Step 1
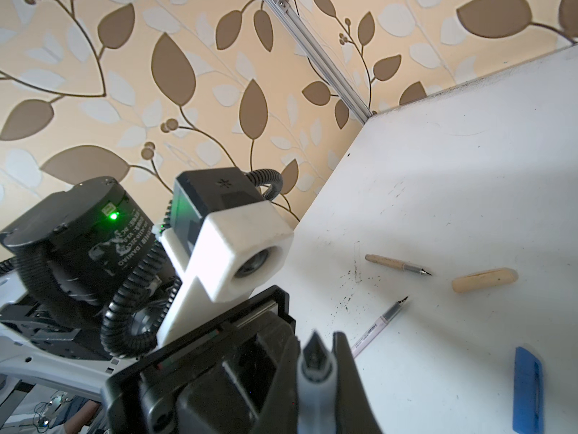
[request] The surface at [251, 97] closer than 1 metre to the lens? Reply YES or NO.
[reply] YES
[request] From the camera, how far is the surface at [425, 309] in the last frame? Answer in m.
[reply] 0.281 metres
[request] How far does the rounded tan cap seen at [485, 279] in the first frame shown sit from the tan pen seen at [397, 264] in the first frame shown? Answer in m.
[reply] 0.115 metres
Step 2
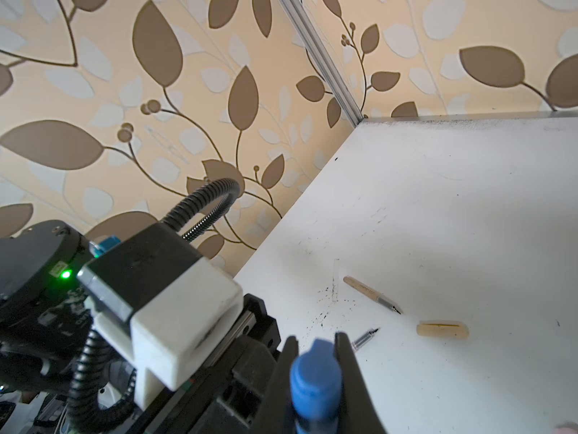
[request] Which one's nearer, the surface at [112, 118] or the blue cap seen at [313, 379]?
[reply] the blue cap seen at [313, 379]
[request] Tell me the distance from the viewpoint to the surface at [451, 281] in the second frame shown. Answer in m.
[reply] 0.320 metres
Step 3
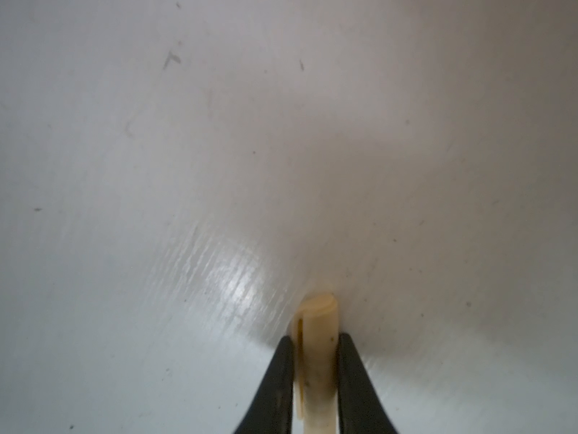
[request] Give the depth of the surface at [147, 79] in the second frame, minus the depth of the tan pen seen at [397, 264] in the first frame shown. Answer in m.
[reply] 0.246 metres
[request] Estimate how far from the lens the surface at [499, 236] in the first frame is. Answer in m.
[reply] 0.256 metres
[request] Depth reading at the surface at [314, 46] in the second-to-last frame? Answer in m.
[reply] 0.684 metres
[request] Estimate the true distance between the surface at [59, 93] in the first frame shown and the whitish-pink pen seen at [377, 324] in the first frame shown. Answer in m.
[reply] 0.767 metres
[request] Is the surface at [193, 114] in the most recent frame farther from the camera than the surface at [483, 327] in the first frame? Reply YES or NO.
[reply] NO
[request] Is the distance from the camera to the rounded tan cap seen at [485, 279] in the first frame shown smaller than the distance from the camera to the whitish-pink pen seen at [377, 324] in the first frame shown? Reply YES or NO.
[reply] YES
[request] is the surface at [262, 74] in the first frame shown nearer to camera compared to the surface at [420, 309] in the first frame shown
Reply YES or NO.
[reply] NO
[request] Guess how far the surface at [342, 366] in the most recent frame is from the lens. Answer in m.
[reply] 0.075 metres
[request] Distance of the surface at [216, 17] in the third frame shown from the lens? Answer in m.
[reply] 0.073 metres
